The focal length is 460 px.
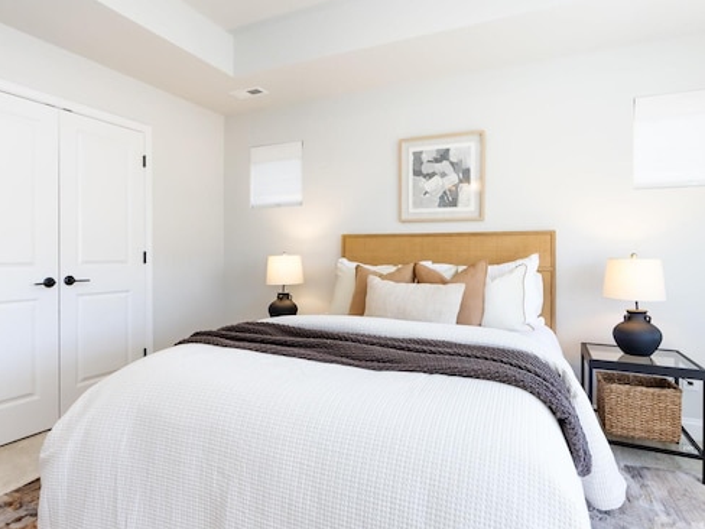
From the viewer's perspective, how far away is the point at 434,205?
3.37 m

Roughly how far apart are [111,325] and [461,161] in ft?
9.08

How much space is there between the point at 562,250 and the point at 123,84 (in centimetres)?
328

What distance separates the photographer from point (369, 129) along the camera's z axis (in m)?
3.56

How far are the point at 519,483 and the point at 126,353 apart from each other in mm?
3111

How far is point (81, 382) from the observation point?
3.03 m

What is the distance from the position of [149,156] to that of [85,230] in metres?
0.78

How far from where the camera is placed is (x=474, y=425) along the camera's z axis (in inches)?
44.5

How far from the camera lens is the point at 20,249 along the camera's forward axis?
2650 mm

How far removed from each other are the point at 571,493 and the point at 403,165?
2.73 meters

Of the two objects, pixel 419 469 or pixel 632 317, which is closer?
pixel 419 469

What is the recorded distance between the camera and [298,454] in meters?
1.17

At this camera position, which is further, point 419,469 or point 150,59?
point 150,59

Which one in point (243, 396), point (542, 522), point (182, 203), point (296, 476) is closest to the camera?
point (542, 522)

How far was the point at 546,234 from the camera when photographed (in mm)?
3013

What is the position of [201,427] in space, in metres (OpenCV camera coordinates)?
(-0.43, 0.46, 1.30)

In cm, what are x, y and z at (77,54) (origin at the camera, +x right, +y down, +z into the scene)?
(-180, -138, 291)

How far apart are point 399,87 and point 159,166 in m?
1.98

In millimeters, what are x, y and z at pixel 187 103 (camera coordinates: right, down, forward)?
(-1404, -1367, 3802)

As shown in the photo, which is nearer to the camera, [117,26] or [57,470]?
[57,470]

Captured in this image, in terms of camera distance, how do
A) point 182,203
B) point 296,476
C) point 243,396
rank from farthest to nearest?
point 182,203 > point 243,396 > point 296,476

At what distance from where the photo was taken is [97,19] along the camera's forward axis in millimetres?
2473

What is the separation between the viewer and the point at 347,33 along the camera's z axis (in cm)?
285
